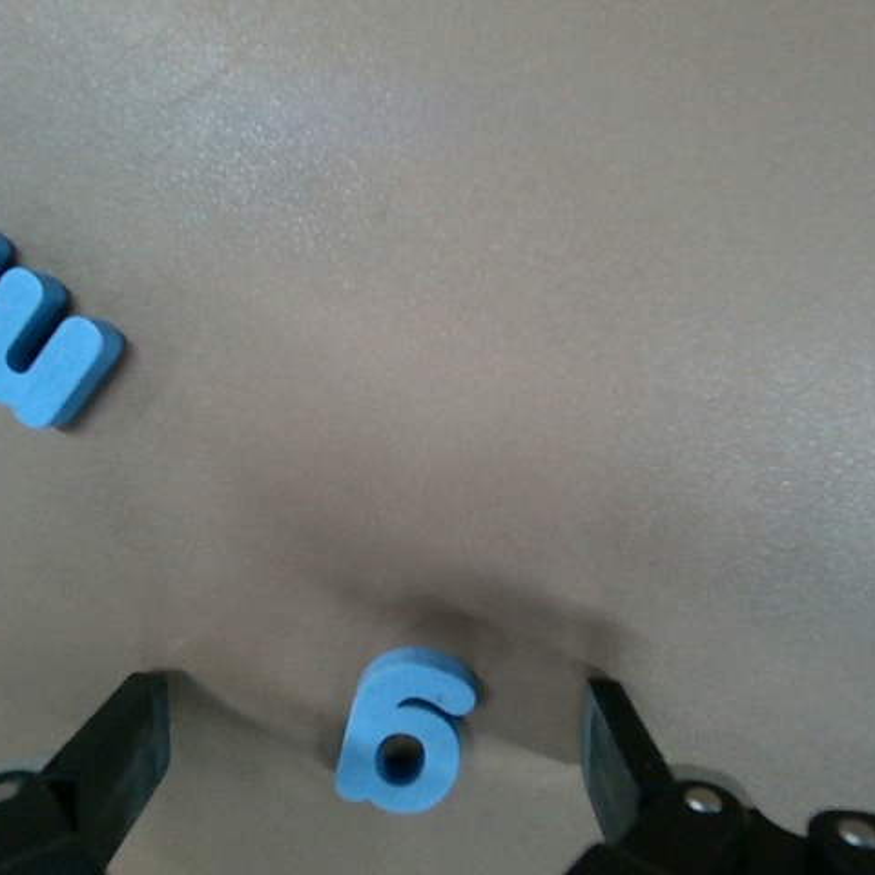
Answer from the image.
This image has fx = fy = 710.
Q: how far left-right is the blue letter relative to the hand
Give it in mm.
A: 7 mm right
